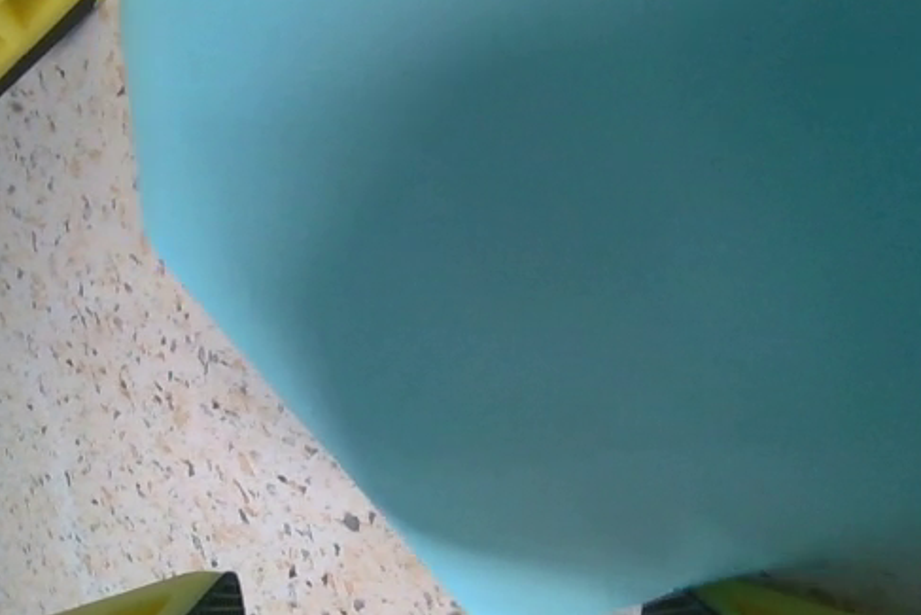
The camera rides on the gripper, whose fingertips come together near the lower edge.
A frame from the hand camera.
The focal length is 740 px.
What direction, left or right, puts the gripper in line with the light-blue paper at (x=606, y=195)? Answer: Right.
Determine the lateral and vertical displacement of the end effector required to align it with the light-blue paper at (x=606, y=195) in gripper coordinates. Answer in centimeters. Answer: 1.9 cm right; 4.9 cm up.
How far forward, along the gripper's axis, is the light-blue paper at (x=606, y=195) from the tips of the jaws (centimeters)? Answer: 1.6 cm.
